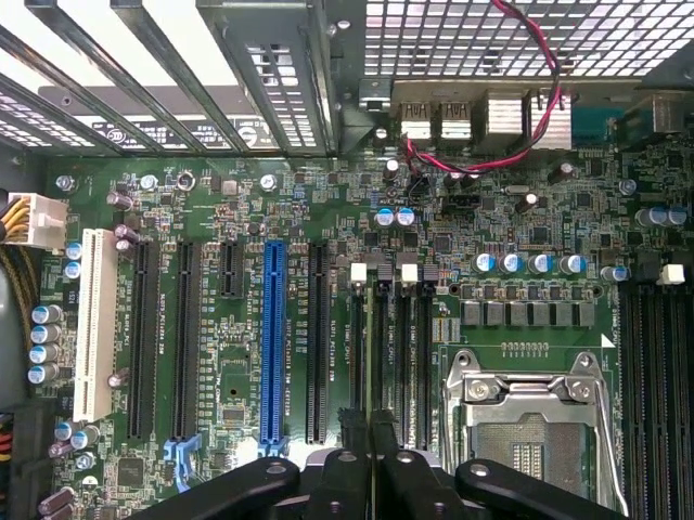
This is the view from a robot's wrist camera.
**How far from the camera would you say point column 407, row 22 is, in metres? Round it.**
0.14 m

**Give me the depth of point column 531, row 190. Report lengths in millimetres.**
202 mm

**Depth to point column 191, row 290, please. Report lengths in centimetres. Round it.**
20 cm

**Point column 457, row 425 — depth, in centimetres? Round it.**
19 cm

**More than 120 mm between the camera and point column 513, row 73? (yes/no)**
yes

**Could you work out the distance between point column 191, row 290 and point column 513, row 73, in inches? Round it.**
7 in

